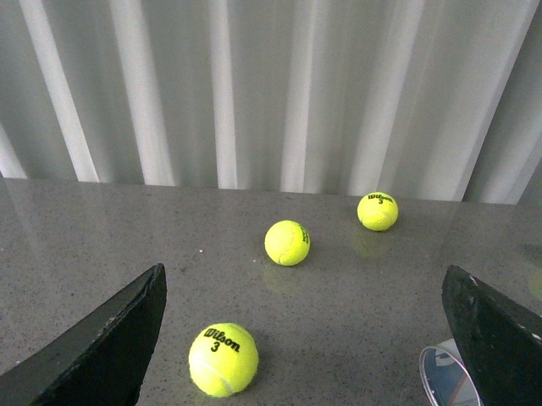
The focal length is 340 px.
the point at (367, 23) camera range: 550 millimeters.
nearer item, the point at (323, 332) vs the point at (198, 73): The point at (323, 332).
the point at (196, 198)–the point at (517, 286) distance: 561 millimeters.
camera-nearest of the point at (206, 117) and the point at (517, 286): The point at (517, 286).
estimated depth of the point at (196, 198): 669 millimeters.
measured depth of the point at (231, 102): 603 millimeters.
